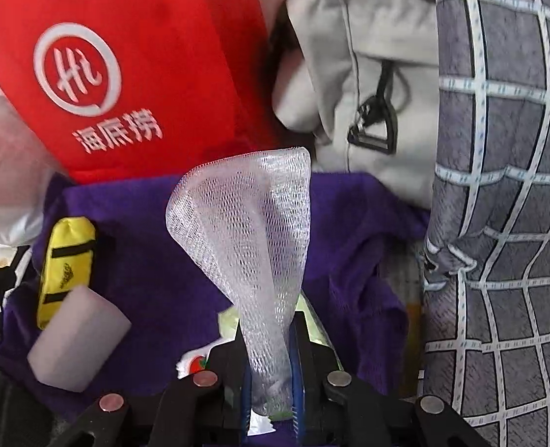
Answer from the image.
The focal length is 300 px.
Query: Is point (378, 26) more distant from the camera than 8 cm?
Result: Yes
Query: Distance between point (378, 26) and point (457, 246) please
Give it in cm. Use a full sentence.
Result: A string stretched from point (378, 26) to point (457, 246) would measure 13.2 cm.
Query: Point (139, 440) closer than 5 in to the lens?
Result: Yes
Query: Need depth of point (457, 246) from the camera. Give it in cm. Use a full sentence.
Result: Point (457, 246) lies at roughly 14.5 cm from the camera.
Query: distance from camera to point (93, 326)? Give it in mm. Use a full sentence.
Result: Point (93, 326) has a depth from the camera of 173 mm.
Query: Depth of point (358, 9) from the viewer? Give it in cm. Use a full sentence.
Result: The depth of point (358, 9) is 13.7 cm.
